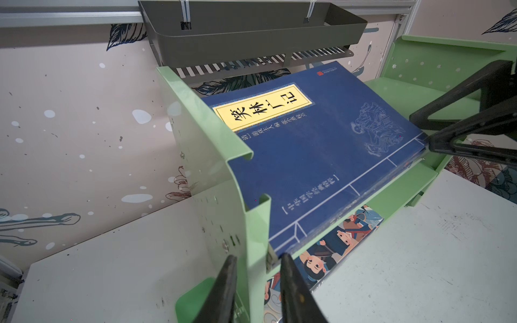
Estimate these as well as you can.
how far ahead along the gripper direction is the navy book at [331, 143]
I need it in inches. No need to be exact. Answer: 3in
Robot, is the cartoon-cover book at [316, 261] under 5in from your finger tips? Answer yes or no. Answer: no
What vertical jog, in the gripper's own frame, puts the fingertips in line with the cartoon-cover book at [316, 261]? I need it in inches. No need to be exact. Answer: down by 5in
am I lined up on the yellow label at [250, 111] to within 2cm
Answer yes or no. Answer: no
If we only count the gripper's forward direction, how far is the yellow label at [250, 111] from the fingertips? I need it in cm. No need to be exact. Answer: 10cm
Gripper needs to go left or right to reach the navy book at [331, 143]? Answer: right
